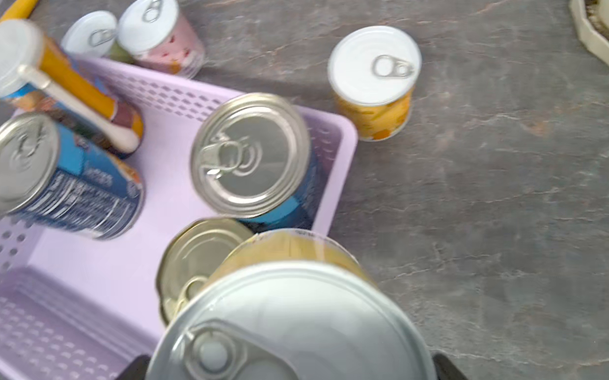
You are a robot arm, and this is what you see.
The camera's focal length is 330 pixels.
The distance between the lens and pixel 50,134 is 25.7 cm.
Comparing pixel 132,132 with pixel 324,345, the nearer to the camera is pixel 324,345.
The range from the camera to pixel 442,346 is 26.4 cm.
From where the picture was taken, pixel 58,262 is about 34.3 cm away.
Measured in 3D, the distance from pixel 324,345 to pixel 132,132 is 34.2 cm.
